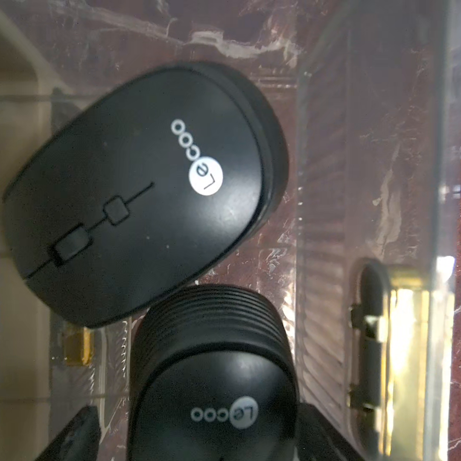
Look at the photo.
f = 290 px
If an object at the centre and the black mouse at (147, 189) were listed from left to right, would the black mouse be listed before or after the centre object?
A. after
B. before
B
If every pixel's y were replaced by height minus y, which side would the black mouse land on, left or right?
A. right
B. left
B
